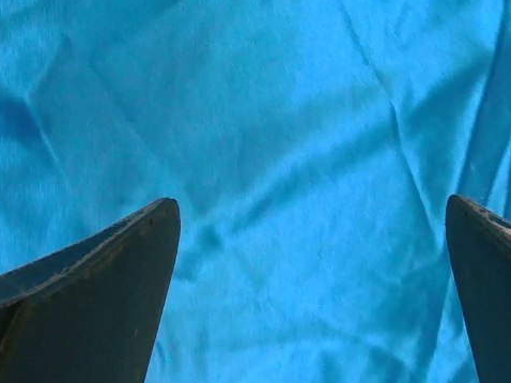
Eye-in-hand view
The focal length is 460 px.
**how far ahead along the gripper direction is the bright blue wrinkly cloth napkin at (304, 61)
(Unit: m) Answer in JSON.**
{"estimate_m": 0.089}

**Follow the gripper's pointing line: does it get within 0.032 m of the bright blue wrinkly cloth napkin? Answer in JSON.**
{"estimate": true}

